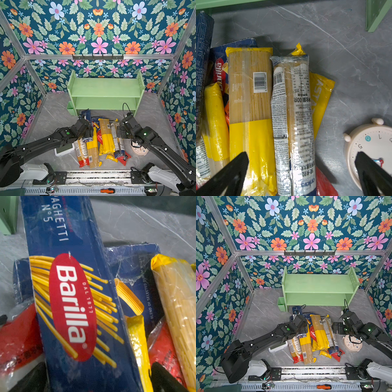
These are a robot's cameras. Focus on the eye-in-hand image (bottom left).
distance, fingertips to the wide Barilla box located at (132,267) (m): 0.132
